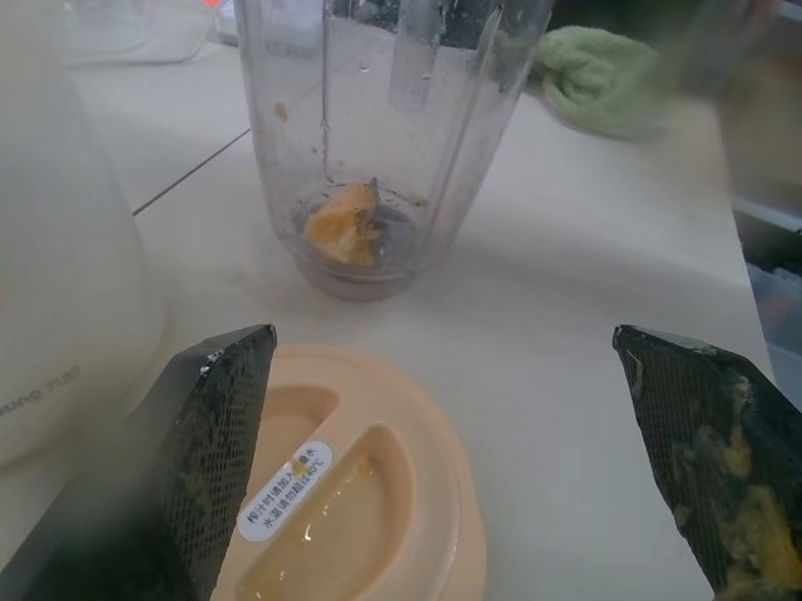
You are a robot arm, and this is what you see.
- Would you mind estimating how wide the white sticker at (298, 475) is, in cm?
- 1.2 cm.
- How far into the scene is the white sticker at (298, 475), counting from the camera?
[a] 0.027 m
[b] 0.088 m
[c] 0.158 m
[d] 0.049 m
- [c]
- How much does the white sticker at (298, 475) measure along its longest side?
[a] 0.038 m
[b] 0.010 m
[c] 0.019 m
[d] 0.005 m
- [a]
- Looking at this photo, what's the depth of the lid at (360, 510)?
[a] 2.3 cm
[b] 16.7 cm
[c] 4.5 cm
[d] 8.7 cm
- [b]
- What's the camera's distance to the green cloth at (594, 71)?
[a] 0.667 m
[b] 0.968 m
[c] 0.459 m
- [c]
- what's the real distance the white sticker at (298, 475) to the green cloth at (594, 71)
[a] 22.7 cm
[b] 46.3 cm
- [b]
